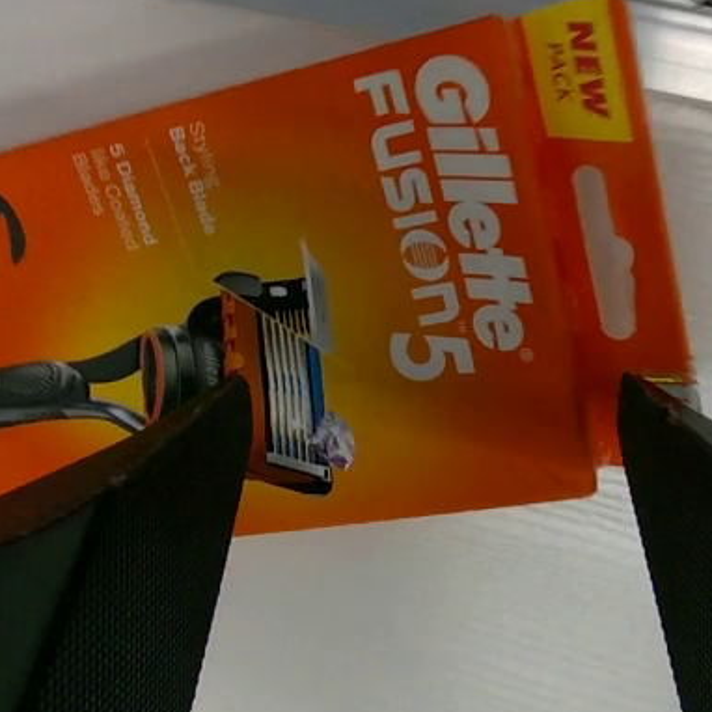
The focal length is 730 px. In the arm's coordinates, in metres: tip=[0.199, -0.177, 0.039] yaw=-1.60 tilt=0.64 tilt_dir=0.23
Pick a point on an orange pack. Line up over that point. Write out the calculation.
Orange pack: pixel (409, 235)
Going straight down, the gripper lands at: (434, 388)
Gap right in the image ~ -0.004 m
Gap up in the image ~ 0.033 m
Image right, in the arm's axes = (cos(yaw), sin(yaw)) = (cos(-1.60), sin(-1.60)) = (-0.029, -1.000)
Image up, in the arm's axes = (-sin(yaw), cos(yaw)) = (1.000, -0.029)
Move = gap right * image right + gap up * image up = -0.004 * (-0.029, -1.000) + 0.033 * (1.000, -0.029) = (0.033, 0.003) m
New position = tip + move = (0.199, -0.177) + (0.033, 0.003) = (0.232, -0.174) m
Distance to move = sqrt(0.033**2 + 0.003**2) = 0.033 m
Lined up already (within 0.02 m)? 0.033 >= 0.02, so no
